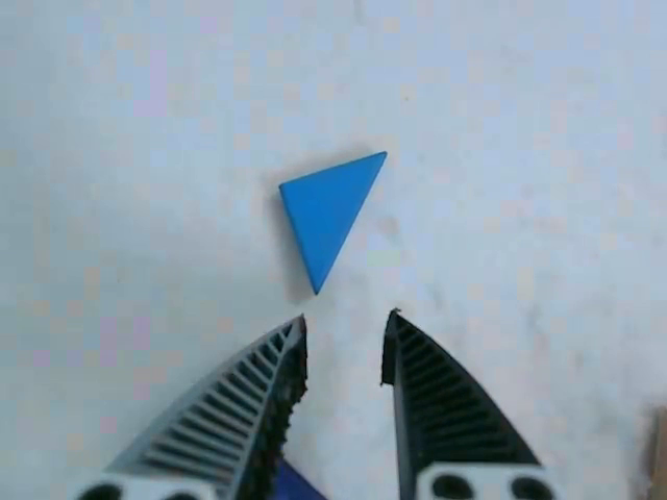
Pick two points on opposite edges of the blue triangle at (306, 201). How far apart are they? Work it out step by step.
Physical size ≈ 2.3 cm
Opposite edges: (279, 188), (352, 224)
Size in pixels = √((352 - 279)² + (224 - 188)²) = 81 px
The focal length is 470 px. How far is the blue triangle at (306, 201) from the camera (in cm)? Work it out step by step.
Depth = focal length × physical size / size in pixels = 470 × 2.3 / 81 = 13.3 cm
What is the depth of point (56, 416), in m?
0.13
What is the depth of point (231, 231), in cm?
13.8
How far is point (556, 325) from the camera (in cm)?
14.7
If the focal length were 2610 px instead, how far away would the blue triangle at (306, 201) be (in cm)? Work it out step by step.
Depth = focal length × physical size / size in pixels = 2610 × 2.3 / 81 = 74.1 cm
